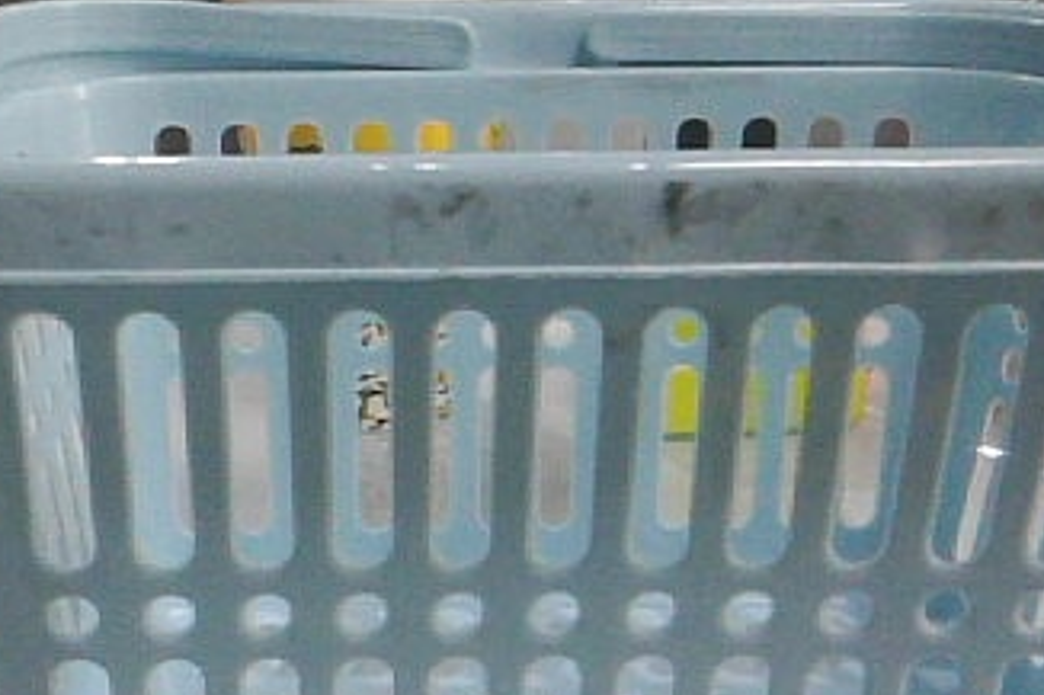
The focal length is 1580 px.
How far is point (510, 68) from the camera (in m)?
0.46
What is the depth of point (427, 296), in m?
0.28
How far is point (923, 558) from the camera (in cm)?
30.6
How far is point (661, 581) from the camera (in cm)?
30.6
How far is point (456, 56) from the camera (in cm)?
45.8
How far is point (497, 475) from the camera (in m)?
0.30
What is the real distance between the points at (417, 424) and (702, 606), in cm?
6.8
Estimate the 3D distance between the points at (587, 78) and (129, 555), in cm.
23.1
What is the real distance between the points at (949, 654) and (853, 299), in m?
0.08
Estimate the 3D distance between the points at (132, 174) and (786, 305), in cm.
11.6
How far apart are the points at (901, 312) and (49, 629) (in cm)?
17.3
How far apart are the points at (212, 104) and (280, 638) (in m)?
0.21
